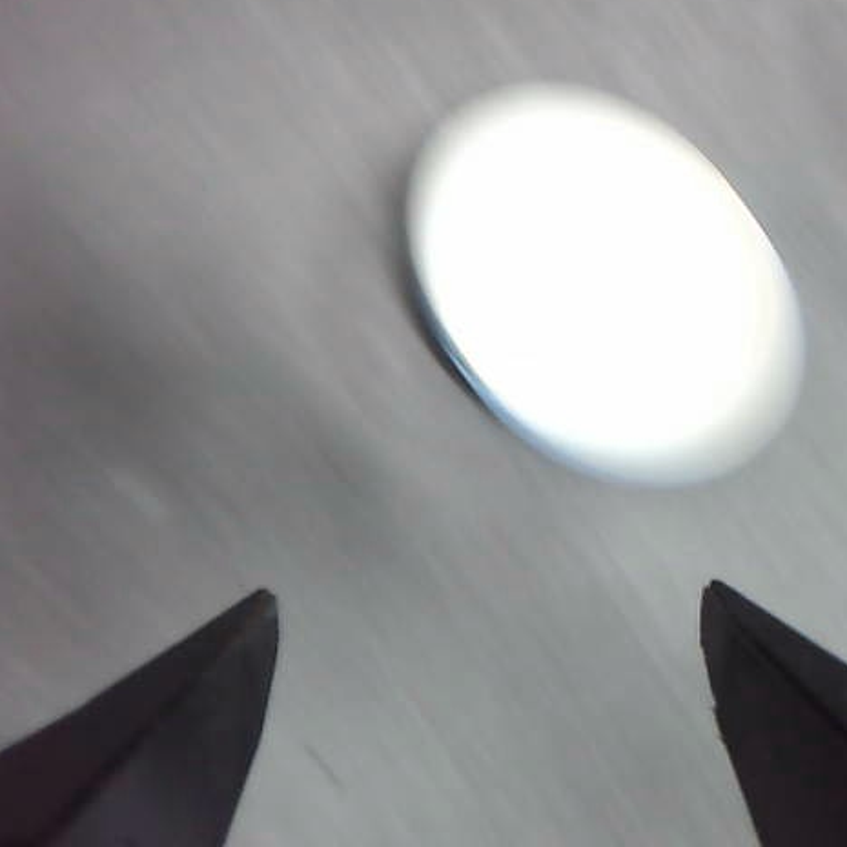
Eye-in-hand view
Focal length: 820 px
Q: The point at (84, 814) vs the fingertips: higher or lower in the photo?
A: lower
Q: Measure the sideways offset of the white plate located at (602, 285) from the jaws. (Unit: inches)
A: right by 2.2
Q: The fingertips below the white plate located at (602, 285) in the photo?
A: yes
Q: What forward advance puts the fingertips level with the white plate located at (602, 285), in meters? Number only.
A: 0.331
